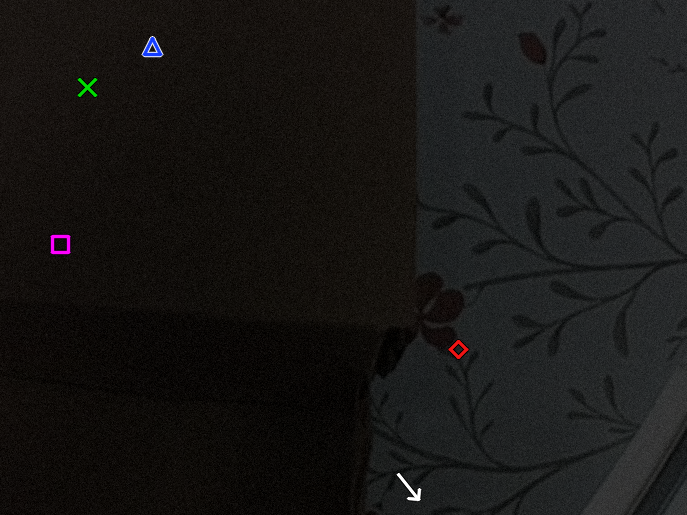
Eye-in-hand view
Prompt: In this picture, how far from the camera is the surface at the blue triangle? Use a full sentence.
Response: In camera coordinates, the surface at the blue triangle has a depth of 10.2cm.

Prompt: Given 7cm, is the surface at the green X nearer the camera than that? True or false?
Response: false

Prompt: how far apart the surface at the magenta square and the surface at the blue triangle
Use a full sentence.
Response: Going straight from the surface at the magenta square to the surface at the blue triangle covers 3.8cm.

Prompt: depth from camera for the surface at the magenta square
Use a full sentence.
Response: From where the picture was taken, the surface at the magenta square is about 9.4cm away.

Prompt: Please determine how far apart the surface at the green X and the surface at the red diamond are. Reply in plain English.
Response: Straight-line distance, the surface at the green X to the surface at the red diamond: 9.3cm.

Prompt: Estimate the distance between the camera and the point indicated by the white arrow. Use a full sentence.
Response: The depth at the point indicated by the white arrow is 12.5cm.

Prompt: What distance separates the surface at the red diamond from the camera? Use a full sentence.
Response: The surface at the red diamond appears at a camera distance of 13.4cm.

